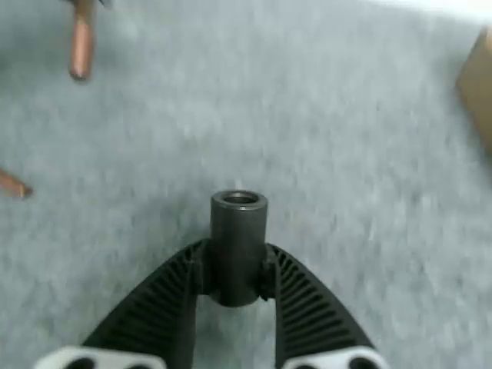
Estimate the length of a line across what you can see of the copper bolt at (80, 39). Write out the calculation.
Physical span: about 1.1 cm
Edges: (72, 39), (93, 40)
Span in pixels = sqrt((93 - 72)^2 + (40 - 39)^2) = 21 px
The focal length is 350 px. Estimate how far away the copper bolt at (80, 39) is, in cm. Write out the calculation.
Distance from the camera = focal length * physical span / span in pixels = 350 * 1.1 / 21 = 18.3 cm
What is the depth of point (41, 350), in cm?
18.7
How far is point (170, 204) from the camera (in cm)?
24.0
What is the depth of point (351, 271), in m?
0.21
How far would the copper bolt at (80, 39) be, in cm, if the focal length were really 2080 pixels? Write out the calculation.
Distance from the camera = focal length * physical span / span in pixels = 2080 * 1.1 / 21 = 109.0 cm
